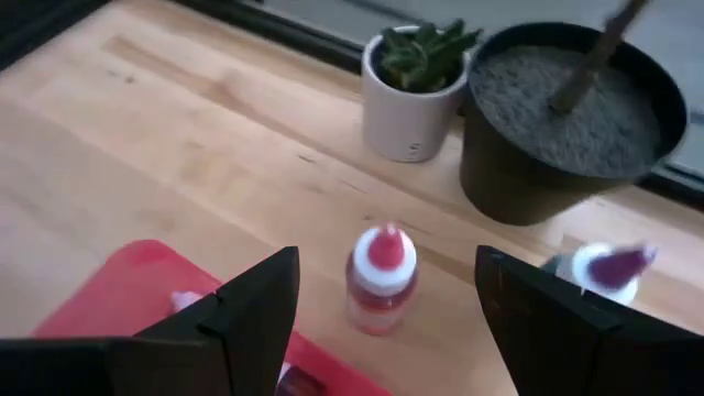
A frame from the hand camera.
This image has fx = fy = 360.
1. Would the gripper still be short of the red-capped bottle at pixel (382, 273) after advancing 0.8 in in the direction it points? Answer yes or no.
yes
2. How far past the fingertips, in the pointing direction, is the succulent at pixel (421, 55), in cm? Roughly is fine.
Roughly 15 cm.
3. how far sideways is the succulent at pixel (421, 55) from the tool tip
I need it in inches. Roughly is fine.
It's 1 in to the right.
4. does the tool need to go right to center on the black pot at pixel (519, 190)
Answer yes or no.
yes
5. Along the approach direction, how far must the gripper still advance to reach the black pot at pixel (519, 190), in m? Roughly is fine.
Looks like 0.10 m.
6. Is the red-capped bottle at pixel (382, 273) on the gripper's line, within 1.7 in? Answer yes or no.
yes
